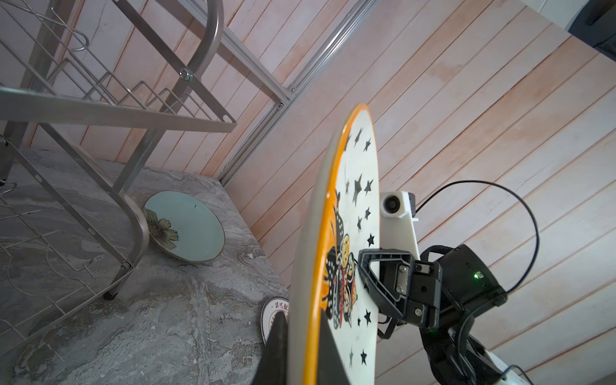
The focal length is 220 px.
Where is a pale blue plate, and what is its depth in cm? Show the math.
Location: (186, 227)
Endpoints: (152, 196), (214, 258)
Size in pixels = √((214 − 152)² + (258 − 196)²) = 88 px
True size ≈ 19.3 cm
Depth = focal length × true size ÷ size in pixels = 220 × 19.3 ÷ 88 = 48.2 cm
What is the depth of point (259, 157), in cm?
75.8
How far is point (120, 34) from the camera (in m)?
0.372
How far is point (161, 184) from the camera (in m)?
0.560
